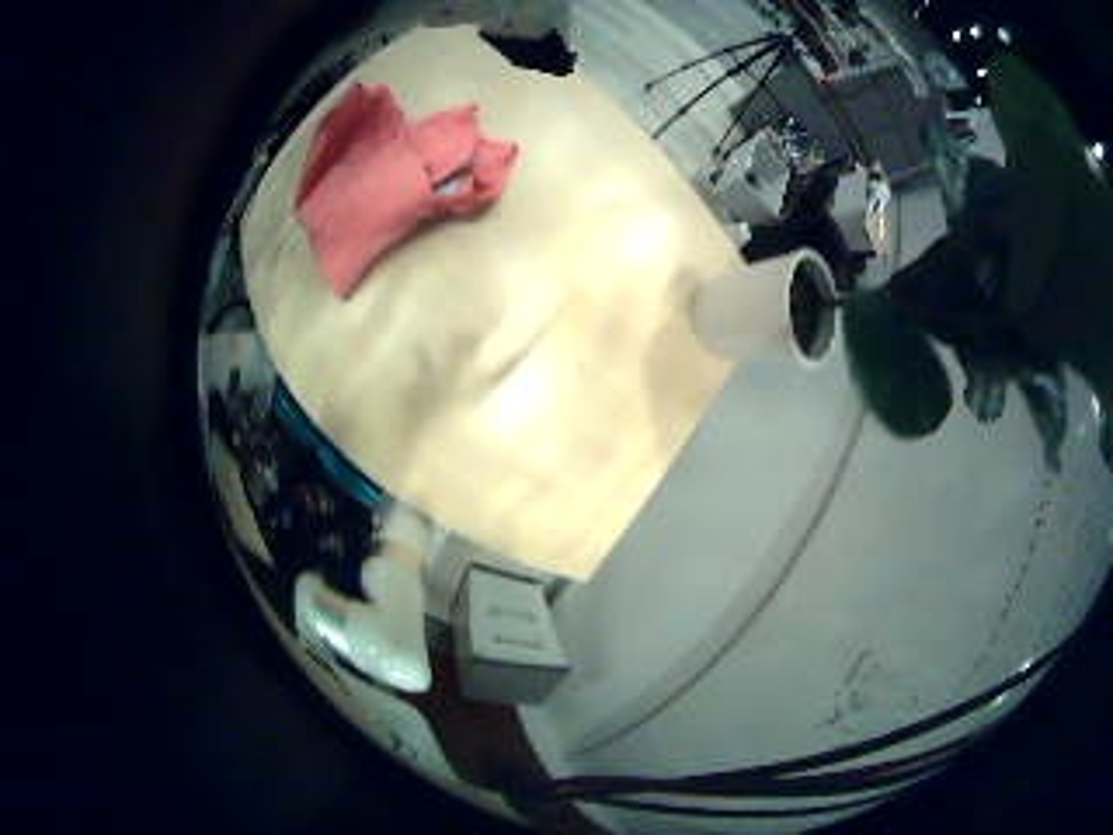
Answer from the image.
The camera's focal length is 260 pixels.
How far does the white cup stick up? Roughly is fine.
It stands 8 inches high.

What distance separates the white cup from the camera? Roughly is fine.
Maybe 13 inches.

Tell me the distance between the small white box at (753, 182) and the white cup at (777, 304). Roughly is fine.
Roughly 59 inches.

